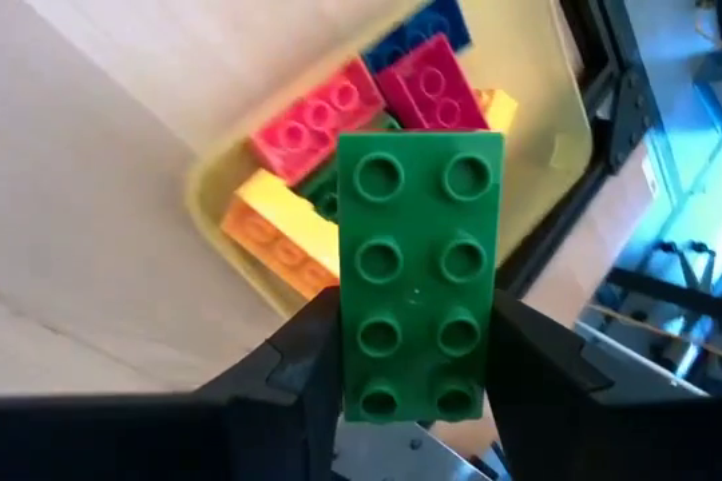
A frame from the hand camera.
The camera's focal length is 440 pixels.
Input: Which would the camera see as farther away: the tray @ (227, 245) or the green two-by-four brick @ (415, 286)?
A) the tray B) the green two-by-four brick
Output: A
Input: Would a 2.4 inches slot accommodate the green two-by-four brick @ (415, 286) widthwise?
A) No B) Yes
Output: B
